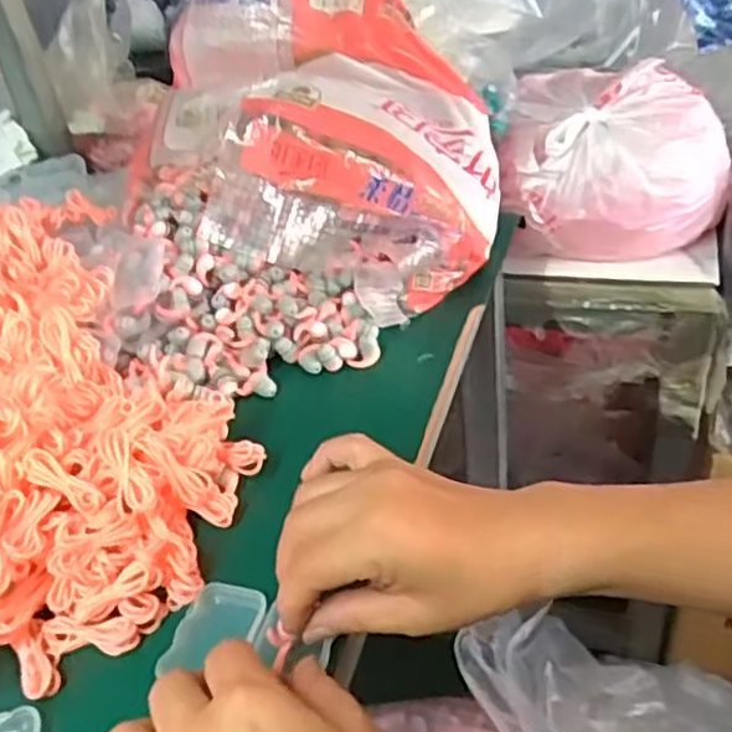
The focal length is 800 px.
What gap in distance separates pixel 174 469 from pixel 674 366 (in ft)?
1.700

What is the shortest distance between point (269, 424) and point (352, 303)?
0.112 m

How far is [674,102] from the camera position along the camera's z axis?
2.307 feet

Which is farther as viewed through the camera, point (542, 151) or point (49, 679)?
point (542, 151)

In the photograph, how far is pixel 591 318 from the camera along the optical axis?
750mm

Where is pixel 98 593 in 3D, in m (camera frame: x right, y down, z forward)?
(-0.130, 0.111, 0.389)

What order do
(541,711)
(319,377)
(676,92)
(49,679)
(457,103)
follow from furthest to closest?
(541,711) > (676,92) > (457,103) > (319,377) > (49,679)

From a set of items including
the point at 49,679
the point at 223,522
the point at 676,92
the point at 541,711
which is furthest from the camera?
the point at 541,711

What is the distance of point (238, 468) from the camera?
454mm

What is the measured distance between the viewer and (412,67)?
0.644 meters

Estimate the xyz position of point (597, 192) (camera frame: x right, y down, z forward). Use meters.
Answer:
(0.201, -0.150, 0.691)

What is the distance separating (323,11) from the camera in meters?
0.654

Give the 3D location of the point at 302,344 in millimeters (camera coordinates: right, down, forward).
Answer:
(-44, -15, 548)

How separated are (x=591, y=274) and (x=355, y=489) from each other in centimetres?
47.0

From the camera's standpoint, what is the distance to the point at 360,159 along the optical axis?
0.552 meters

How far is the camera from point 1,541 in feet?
1.245

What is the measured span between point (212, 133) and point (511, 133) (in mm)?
293

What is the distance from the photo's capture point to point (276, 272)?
57.5 centimetres

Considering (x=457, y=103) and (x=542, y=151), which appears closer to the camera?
(x=457, y=103)

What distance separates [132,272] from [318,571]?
0.307m

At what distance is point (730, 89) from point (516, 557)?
69.4cm

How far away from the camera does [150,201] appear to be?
0.589 m

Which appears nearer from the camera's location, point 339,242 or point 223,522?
point 223,522
